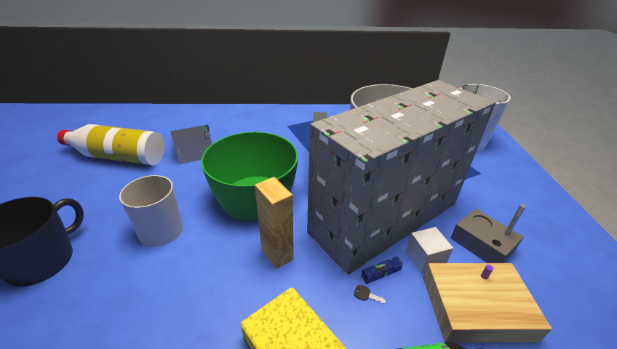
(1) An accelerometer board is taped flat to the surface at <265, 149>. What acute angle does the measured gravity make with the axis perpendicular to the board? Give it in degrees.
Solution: 80
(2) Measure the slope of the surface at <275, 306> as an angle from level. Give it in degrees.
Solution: 0
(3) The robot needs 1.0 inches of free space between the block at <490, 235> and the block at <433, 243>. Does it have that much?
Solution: Yes
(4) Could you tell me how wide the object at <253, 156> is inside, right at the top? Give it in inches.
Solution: 5.7
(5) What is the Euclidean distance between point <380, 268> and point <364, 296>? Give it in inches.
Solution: 1.7
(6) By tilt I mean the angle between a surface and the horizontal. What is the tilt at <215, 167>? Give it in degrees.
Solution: 79
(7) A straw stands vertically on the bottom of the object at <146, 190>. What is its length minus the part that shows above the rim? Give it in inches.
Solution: 3.0
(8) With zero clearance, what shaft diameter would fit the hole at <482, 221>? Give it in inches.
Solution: 1.1
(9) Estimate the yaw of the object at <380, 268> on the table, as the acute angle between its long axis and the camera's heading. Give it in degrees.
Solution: 65
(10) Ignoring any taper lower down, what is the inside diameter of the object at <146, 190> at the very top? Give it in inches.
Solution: 2.6
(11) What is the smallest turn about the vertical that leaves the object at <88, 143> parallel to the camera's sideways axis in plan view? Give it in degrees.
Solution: 10
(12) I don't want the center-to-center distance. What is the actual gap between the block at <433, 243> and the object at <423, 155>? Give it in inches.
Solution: 0.7
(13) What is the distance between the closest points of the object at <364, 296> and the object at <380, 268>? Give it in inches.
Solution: 0.2
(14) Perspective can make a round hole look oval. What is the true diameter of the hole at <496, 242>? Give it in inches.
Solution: 0.5
